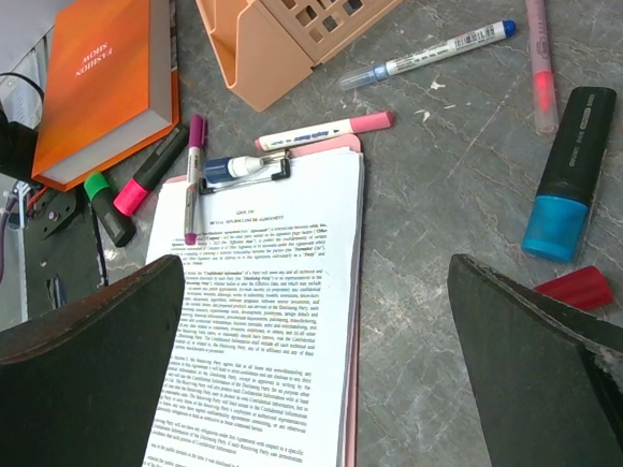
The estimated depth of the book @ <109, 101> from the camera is 0.479 m.
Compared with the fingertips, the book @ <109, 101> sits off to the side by 0.217 m left.
